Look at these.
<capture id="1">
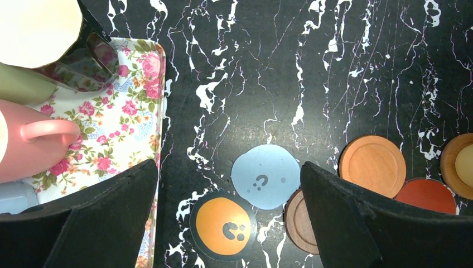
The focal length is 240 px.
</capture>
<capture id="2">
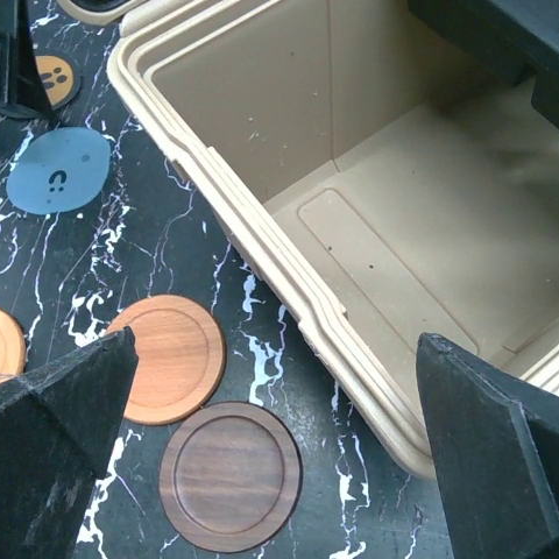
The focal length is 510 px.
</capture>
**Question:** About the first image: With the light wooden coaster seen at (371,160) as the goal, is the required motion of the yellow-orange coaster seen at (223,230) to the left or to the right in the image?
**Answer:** right

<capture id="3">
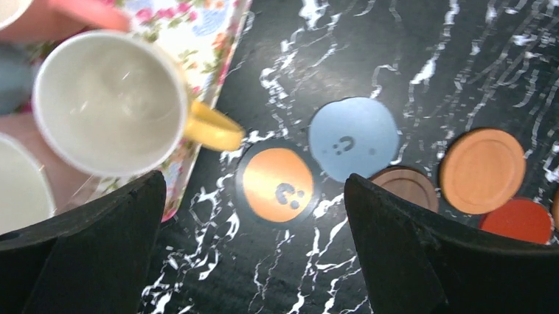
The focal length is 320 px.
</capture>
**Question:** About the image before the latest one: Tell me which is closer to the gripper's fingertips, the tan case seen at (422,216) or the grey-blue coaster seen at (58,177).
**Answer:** tan case

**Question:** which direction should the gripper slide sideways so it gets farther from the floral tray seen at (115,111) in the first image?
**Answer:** right

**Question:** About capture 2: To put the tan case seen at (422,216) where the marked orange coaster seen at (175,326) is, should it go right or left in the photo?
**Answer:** left

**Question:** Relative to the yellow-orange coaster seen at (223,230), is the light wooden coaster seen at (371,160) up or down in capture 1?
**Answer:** up

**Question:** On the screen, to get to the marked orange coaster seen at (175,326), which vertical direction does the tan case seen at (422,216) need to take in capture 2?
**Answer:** down

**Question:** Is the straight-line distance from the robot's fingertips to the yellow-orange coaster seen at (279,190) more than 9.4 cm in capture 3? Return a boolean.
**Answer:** True

